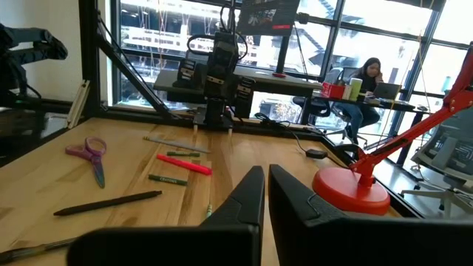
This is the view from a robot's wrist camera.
Pushing the pen at column 87, row 207 over toward the green pencil at column 160, row 178: left or right, camera view?
right

Starting above the pen at column 87, row 207, does the gripper need to move left in the image to reach the green pencil at column 160, row 178?
no

